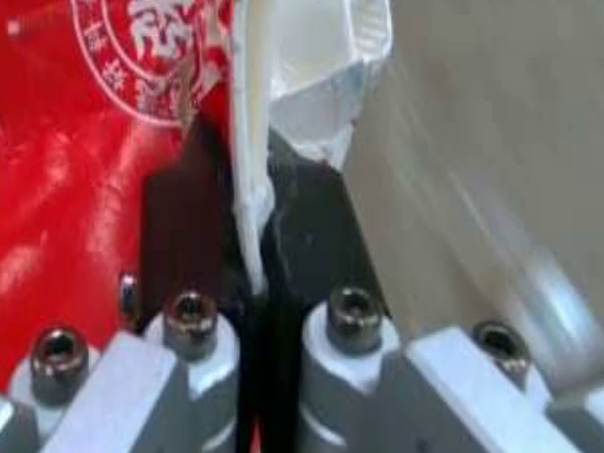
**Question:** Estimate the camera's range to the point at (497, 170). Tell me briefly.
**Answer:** Roughly 23.5 inches.

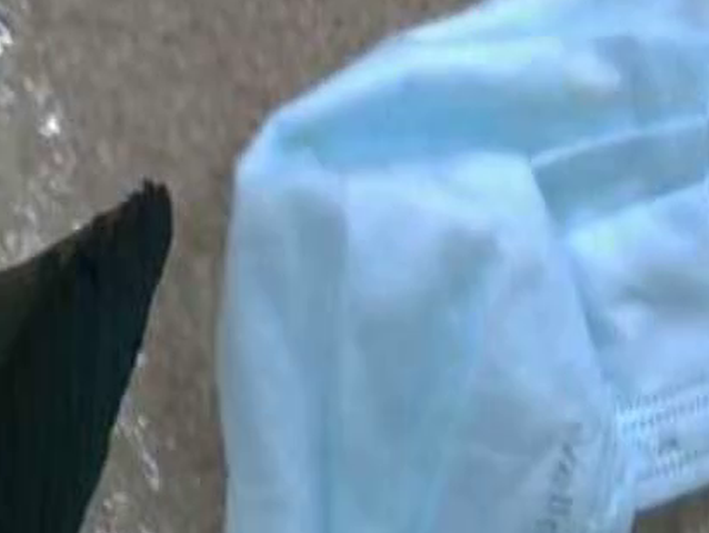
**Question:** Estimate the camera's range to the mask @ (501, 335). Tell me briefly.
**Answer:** Roughly 5.6 inches.

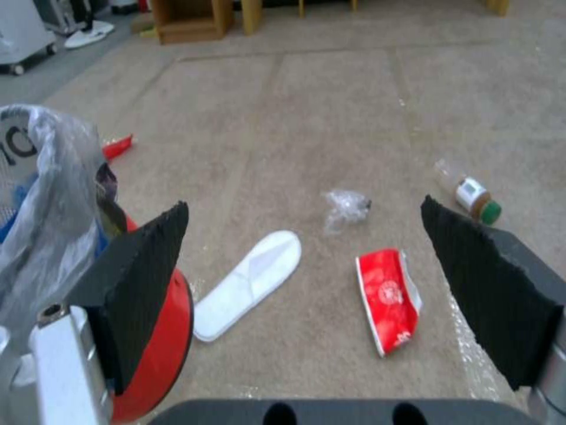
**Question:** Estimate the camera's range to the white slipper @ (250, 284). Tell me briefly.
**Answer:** Roughly 24.3 inches.

